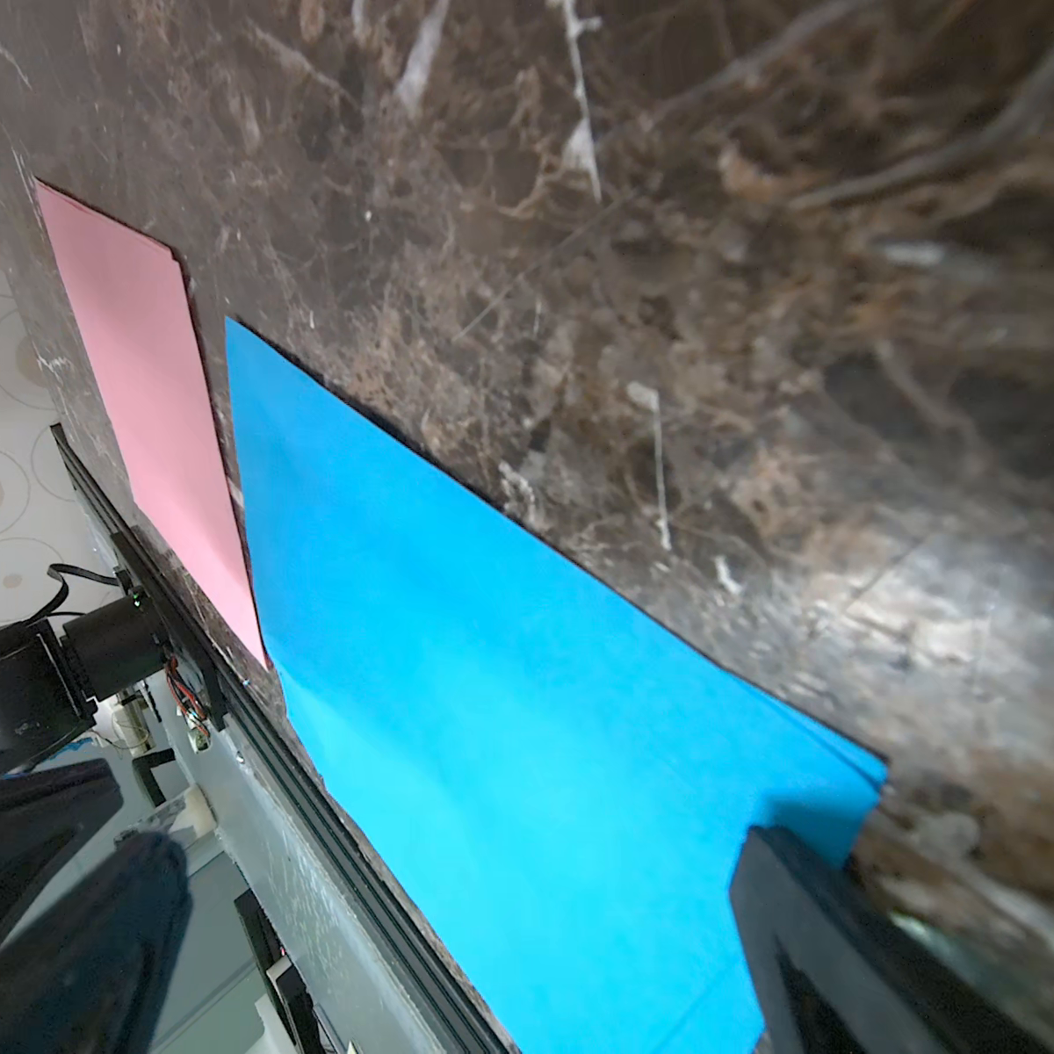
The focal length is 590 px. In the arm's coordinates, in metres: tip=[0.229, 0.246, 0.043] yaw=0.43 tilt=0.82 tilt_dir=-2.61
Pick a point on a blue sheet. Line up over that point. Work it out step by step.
Blue sheet: pixel (549, 762)
Spot straight below the gripper: (599, 732)
Offset right in the image ~ -0.011 m
Offset up in the image ~ -0.018 m
Image right, in the arm's axes = (cos(yaw), sin(yaw)) = (cos(0.43), sin(0.43)) = (0.909, 0.417)
Image up, in the arm's axes = (-sin(yaw), cos(yaw)) = (-0.417, 0.909)
Move = offset right * image right + offset up * image up = -0.011 * (0.909, 0.417) + (-0.018) * (-0.417, 0.909) = (-0.002, -0.021) m
Goal = tip + move = (0.229, 0.246) + (-0.002, -0.021) = (0.227, 0.225) m
Length of the move = sqrt((-0.002)**2 + (-0.021)**2) = 0.021 m
Lined up to begin with (within 0.02 m)? 0.021 >= 0.02, so no
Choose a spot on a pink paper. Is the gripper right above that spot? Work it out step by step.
Pink paper: pixel (122, 276)
Spot straight below the gripper: (599, 732)
Offset right in the image ~ -0.246 m
Offset up in the image ~ 0.049 m
Image right, in the arm's axes = (cos(yaw), sin(yaw)) = (cos(0.43), sin(0.43)) = (0.909, 0.417)
Image up, in the arm's axes = (-sin(yaw), cos(yaw)) = (-0.417, 0.909)
Move = offset right * image right + offset up * image up = -0.246 * (0.909, 0.417) + 0.049 * (-0.417, 0.909) = (-0.244, -0.058) m
Goal = tip + move = (0.229, 0.246) + (-0.244, -0.058) = (-0.015, 0.188) m
Length of the move = sqrt((-0.244)**2 + (-0.058)**2) = 0.251 m
Lined up (within 0.02 m)? 0.251 >= 0.02, so no
